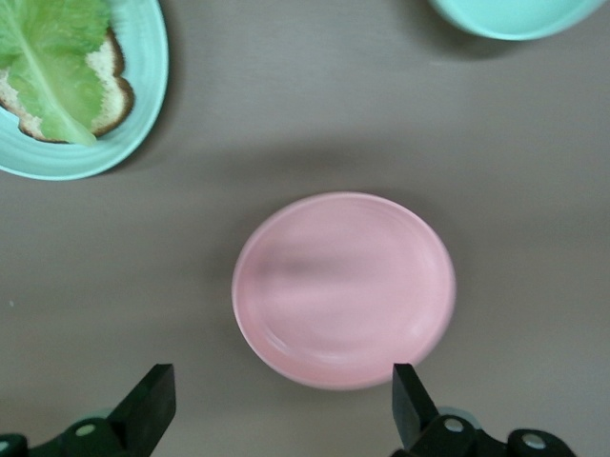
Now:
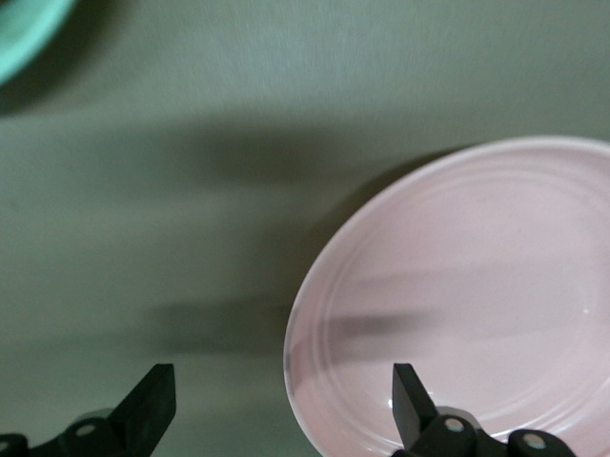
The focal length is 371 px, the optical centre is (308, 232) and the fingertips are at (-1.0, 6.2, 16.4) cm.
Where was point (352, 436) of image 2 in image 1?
[265, 337]
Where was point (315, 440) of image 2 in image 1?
[248, 338]
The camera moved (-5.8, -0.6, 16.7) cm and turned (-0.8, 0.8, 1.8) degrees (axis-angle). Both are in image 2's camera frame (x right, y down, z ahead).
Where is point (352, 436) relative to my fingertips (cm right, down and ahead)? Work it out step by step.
Match in image 1: (265, 337)
Lens distortion: small
With the camera's turn undone = (265, 337) rotated by (0.8, -0.8, -1.8) degrees = (263, 333)
Disparity in y = 333 − 436 = -103 px
Pixels from centre = 333 − 232 = 101 px
Depth = (focal length × move down − pixels from centre × move ahead) ÷ disparity = (371 × (-0.6) − 101 × 16.7) ÷ (-103) = (-222.6 − 1686.7) ÷ (-103) = -1909.3 ÷ (-103) = 18.5 cm
Right of the camera = (x − centre x) × depth ÷ focal length = (352 − 308) × 18.5 ÷ 371 = 2.2 cm
Down from the camera = (y − centre y) × depth ÷ focal length = (436 − 232) × 18.5 ÷ 371 = 10.2 cm
Offset = (right, down, depth) − fingertips = (2.2, 10.2, 18.5) − (-1.0, 6.2, 16.4) = (3.2, 4.0, 2.1) cm
Between the fingers? no
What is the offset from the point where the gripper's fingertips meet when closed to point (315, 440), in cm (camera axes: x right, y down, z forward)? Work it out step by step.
Match in image 1: (248, 338)
Lens distortion: small
With the camera's turn undone = (248, 338) rotated by (0.8, -0.8, -1.8) degrees = (246, 335)
Disparity in y = 335 − 440 = -105 px
Pixels from centre = 335 − 232 = 103 px
Depth = (focal length × move down − pixels from centre × move ahead) ÷ disparity = (371 × (-0.6) − 103 × 16.7) ÷ (-105) = (-222.6 − 1720.1) ÷ (-105) = -1942.7 ÷ (-105) = 18.5 cm
Right of the camera = (x − centre x) × depth ÷ focal length = (315 − 308) × 18.5 ÷ 371 = 0.3 cm
Down from the camera = (y − centre y) × depth ÷ focal length = (440 − 232) × 18.5 ÷ 371 = 10.4 cm
Offset = (right, down, depth) − fingertips = (0.3, 10.4, 18.5) − (-1.0, 6.2, 16.4) = (1.3, 4.2, 2.1) cm
Between the fingers? no
